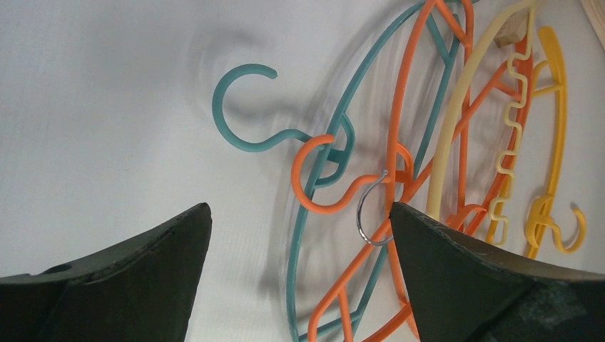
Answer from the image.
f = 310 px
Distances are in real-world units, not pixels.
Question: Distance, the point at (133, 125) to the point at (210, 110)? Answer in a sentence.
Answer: The distance from the point at (133, 125) to the point at (210, 110) is 5.1 cm.

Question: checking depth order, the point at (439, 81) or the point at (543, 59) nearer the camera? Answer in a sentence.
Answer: Between the point at (439, 81) and the point at (543, 59), the one that comes first in depth is the point at (439, 81).

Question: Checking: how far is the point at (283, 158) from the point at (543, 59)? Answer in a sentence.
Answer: The 3D distance between the point at (283, 158) and the point at (543, 59) comes to 32.9 cm.

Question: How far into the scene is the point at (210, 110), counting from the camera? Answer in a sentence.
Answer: Seen from the camera, the point at (210, 110) lies at a depth of 21.8 cm.

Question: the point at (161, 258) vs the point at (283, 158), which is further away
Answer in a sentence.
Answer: Checking the point at (161, 258) against the point at (283, 158), the farther from the camera turns out to be the point at (283, 158).

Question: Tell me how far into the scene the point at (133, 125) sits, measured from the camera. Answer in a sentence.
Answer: The point at (133, 125) lies at roughly 20.1 cm from the camera.

